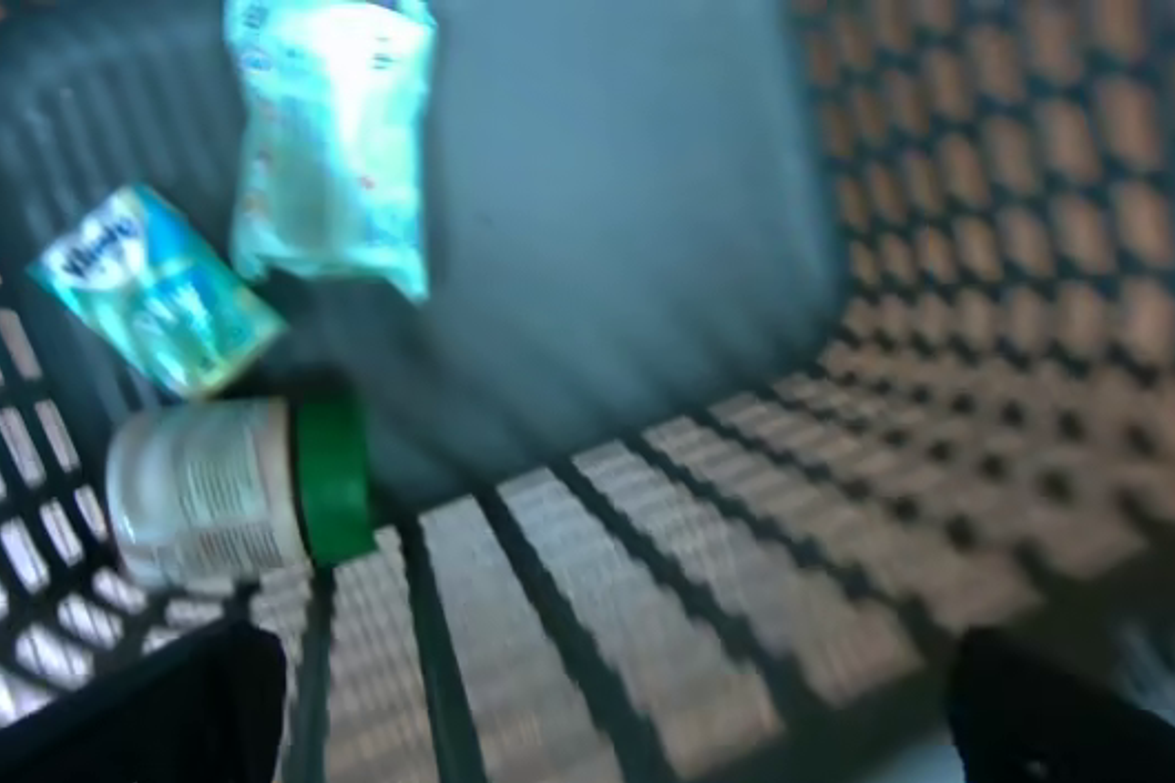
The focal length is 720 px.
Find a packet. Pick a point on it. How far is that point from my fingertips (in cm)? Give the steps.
Where the fingertips would meet: pixel (611, 656), depth ≈ 9.5 cm
Packet: pixel (134, 273), depth ≈ 26.3 cm
Ahead = object depth - fingertip depth = 26.3 - 9.5 = 16.8 cm
Right of the fingertips ≈ -17.8 cm
Down from the fingertips ≈ -8.1 cm
Total distance = √(ahead² + right² + down²) = √(16.8² + (-17.8)² + (-8.1)²) = 25.8 cm
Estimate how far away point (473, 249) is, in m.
0.326
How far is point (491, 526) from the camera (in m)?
0.289
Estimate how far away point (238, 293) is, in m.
0.276
